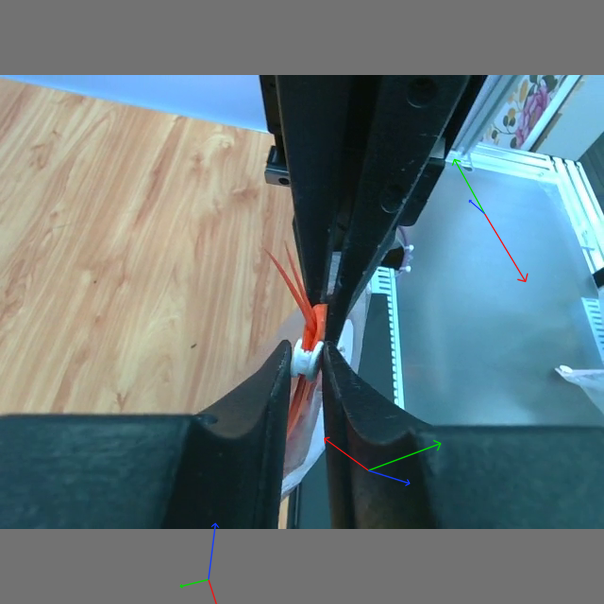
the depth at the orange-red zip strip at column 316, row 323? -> 14.3 centimetres
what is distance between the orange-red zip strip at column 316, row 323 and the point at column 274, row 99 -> 8.1 centimetres
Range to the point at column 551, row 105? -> 81.0 centimetres
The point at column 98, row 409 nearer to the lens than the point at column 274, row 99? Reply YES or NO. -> NO
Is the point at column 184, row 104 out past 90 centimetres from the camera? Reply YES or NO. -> NO
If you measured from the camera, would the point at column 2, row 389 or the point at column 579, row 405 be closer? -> the point at column 2, row 389
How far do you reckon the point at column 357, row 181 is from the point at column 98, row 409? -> 41.6 centimetres
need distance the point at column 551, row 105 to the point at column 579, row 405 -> 67.1 centimetres
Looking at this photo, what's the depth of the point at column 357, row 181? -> 11.9 centimetres
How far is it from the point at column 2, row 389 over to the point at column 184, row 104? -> 55.3 centimetres
